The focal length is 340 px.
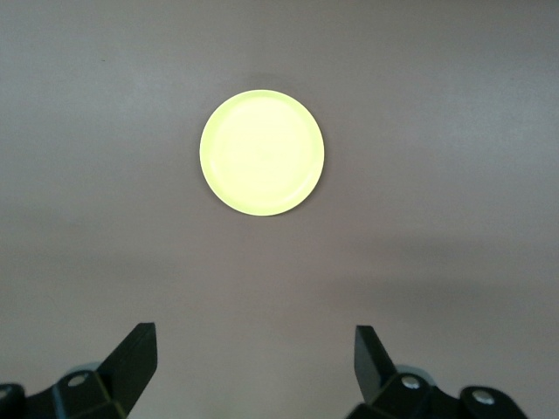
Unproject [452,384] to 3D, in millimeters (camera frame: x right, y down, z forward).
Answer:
(292, 299, 575)

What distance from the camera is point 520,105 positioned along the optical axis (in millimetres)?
498

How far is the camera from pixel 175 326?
573 mm

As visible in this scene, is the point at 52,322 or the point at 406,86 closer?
the point at 406,86

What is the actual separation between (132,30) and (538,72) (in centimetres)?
60.1

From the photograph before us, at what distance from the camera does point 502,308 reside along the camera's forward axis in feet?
1.804

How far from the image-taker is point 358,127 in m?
0.510

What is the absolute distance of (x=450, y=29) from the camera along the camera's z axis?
484 millimetres

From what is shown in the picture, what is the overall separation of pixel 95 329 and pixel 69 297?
71mm

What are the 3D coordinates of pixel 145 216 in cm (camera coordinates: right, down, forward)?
(-21.9, 0.8, 54.3)

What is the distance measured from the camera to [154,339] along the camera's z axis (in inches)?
5.85

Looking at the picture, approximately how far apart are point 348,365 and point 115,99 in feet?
1.884

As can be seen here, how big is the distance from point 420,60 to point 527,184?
0.830 feet

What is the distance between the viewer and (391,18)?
48.4cm

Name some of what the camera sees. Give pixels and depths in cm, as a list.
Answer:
- small round bright yellow plate [263,152]: 51.5 cm

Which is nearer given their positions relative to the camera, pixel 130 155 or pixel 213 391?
pixel 130 155

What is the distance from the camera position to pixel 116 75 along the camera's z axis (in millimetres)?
508
